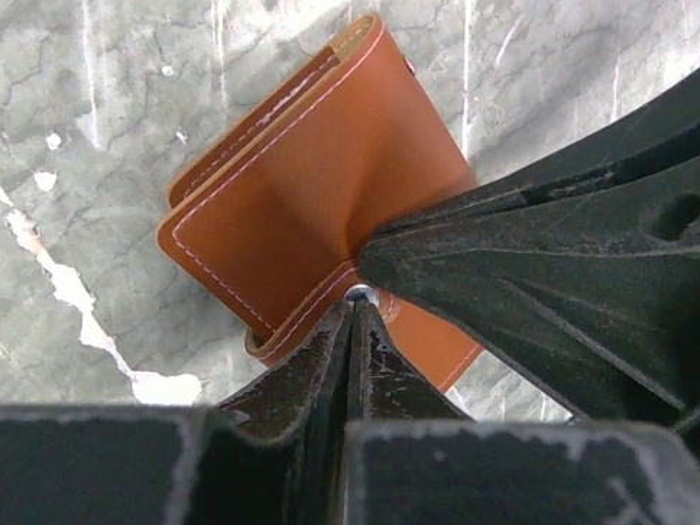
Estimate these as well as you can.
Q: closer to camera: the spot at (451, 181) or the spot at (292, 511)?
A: the spot at (292, 511)
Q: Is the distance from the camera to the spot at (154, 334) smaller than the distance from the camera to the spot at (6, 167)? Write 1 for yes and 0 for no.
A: 0
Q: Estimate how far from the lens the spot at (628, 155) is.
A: 10 cm
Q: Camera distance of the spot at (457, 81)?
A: 17 cm
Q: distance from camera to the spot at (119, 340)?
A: 14 cm
